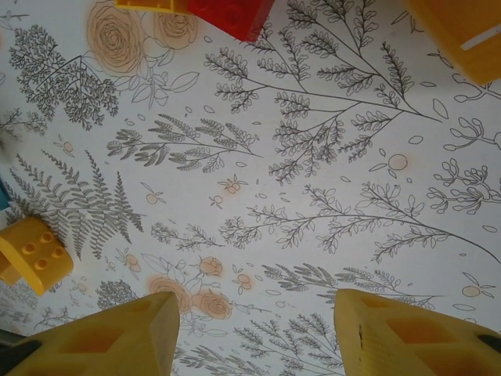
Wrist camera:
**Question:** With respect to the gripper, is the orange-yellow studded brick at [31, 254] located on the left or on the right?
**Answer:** left

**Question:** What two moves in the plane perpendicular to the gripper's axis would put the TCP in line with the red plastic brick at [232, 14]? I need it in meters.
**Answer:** 0.010 metres left, 0.084 metres up

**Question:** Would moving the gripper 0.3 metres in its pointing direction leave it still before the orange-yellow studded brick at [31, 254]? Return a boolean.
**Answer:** false

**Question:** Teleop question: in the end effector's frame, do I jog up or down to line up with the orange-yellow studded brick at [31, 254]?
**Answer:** down

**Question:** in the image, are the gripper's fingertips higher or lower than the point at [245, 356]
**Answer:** higher

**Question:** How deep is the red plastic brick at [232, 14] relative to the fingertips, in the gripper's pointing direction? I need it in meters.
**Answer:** about 0.085 metres

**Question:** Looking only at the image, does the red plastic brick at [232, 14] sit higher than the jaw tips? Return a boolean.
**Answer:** true

